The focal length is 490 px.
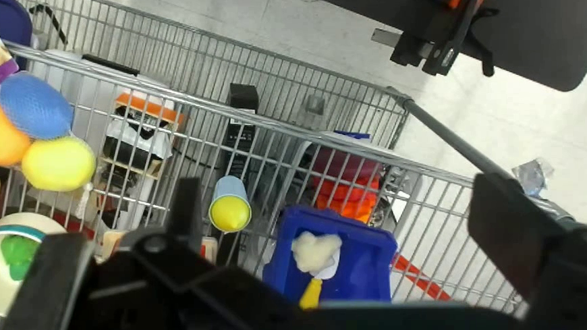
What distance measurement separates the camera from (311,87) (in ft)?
4.260

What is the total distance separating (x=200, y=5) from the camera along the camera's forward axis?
3.989 ft

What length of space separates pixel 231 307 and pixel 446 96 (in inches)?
55.69

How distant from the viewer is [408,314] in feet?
0.321

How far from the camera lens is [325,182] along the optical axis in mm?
1099

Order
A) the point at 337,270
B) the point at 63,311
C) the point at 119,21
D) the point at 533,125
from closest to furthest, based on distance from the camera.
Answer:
the point at 63,311
the point at 337,270
the point at 119,21
the point at 533,125

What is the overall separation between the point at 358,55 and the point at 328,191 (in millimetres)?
431

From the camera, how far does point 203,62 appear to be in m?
1.208

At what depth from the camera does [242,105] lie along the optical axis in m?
1.127

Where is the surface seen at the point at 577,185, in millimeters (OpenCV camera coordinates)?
(869, 60, 1616)

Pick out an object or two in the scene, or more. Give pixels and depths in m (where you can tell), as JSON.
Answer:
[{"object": "blue tray", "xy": [368, 264], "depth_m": 0.641}, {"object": "grey wire shelf", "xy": [175, 94]}]

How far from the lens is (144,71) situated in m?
1.202

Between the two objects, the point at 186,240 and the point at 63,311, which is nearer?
the point at 63,311

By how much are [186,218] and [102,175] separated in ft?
3.152

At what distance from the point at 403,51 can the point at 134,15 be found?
30.69 inches

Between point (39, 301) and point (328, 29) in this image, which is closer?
point (39, 301)

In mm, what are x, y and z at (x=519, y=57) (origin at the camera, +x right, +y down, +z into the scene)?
(261, -125, 595)

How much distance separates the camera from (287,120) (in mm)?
1318
